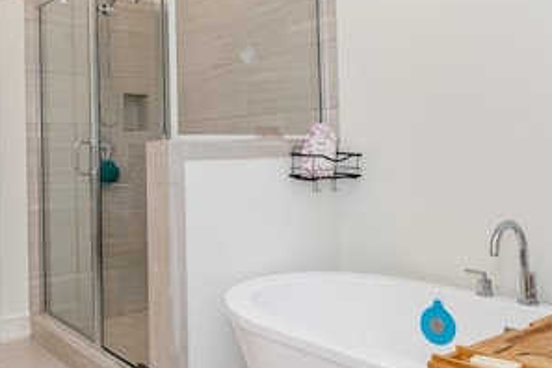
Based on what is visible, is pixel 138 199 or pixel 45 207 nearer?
pixel 138 199

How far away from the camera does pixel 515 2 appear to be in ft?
7.00

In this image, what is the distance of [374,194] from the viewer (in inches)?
104

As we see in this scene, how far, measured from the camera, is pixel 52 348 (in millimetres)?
3036

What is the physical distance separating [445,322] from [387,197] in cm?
58

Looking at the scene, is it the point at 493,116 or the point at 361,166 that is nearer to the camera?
the point at 493,116

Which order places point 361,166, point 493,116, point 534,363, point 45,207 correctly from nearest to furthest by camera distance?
1. point 534,363
2. point 493,116
3. point 361,166
4. point 45,207

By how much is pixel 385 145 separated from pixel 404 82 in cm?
28

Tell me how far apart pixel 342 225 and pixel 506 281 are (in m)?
0.72

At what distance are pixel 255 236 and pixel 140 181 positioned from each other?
56 centimetres

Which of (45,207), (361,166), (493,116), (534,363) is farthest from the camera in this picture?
(45,207)

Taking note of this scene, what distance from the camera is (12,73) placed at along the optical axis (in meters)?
3.13

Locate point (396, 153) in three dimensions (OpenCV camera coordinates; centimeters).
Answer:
(48, -14, 253)

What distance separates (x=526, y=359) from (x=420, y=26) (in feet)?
4.58

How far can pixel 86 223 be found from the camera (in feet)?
9.78

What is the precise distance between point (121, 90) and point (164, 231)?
884mm

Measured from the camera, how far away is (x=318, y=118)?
276cm

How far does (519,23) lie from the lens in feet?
6.99

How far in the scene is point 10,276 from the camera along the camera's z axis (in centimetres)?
320

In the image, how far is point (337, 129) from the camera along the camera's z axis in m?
2.73

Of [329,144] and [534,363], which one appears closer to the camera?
[534,363]

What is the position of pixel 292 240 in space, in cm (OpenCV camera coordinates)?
(5, 24, 255)

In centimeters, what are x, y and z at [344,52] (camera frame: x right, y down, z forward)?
(30, -60, 267)
